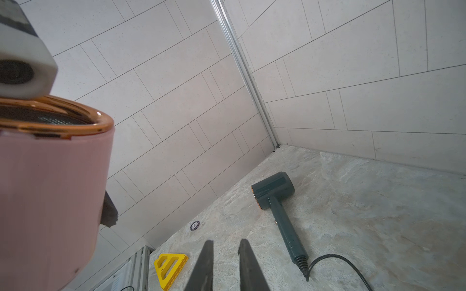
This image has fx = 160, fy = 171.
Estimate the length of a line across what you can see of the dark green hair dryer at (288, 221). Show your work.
True size ≈ 21.6 cm
Opposite edges: (267, 177), (307, 259)
Size in pixels = sqrt((307 - 267)^2 + (259 - 177)^2) = 91 px
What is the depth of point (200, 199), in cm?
75.5
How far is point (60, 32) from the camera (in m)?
0.500
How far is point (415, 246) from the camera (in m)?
0.271
